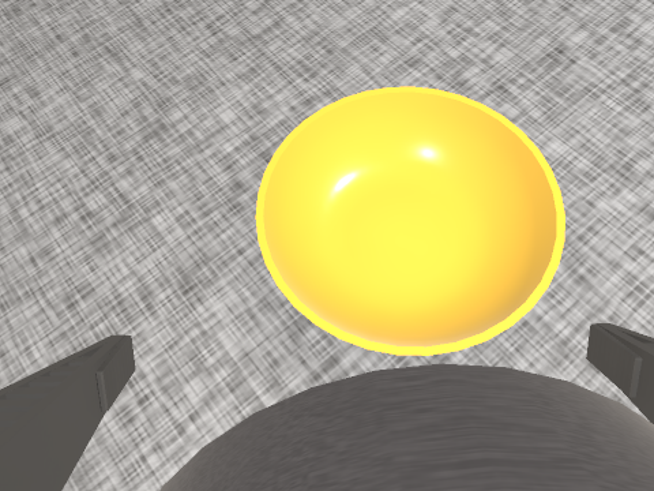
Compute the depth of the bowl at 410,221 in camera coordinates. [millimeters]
221 millimetres.
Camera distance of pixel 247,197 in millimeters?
236 millimetres.
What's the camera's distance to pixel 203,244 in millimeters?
227 millimetres.
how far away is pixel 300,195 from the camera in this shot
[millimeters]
218 millimetres.
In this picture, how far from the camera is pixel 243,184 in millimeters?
239 millimetres.
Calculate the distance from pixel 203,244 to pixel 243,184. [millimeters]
35 millimetres.
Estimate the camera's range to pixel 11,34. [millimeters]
292 millimetres.
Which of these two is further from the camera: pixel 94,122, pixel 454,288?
Pixel 94,122.
